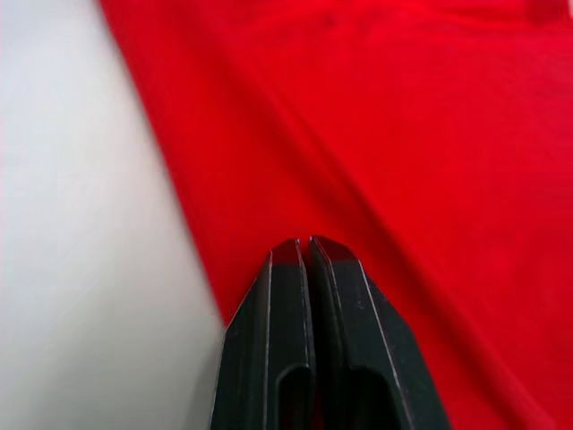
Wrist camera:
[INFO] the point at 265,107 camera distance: 4.9 inches
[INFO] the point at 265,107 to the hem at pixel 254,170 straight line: 1.0 inches
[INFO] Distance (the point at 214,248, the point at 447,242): 2.7 inches
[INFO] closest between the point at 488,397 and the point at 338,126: The point at 488,397
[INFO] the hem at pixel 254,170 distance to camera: 4.4 inches
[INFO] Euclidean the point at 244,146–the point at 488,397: 3.8 inches
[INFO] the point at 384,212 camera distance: 4.2 inches
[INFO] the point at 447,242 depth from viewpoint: 4.2 inches
